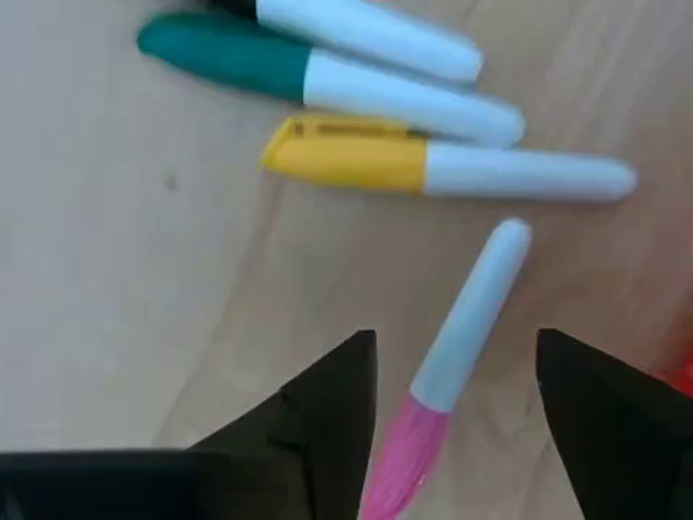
Moving straight along its axis, the tool tip reaches the level of the teal cap after 24 millimeters.
In the camera picture, the jaws need to travel toward the teal cap by going up.
To line the gripper up with the teal cap, it needs to move 57 millimeters left.
